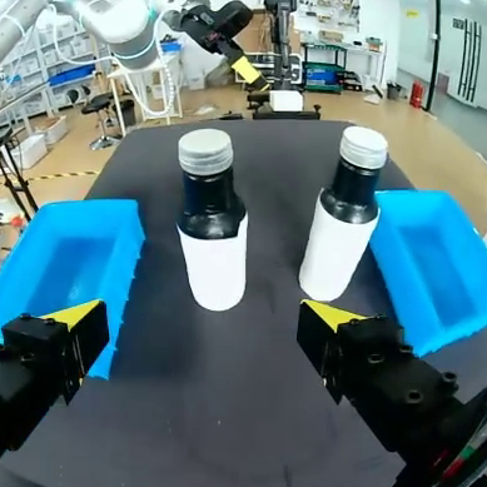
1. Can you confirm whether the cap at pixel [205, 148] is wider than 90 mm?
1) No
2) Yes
1
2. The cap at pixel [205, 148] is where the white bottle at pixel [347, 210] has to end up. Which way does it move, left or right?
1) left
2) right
1
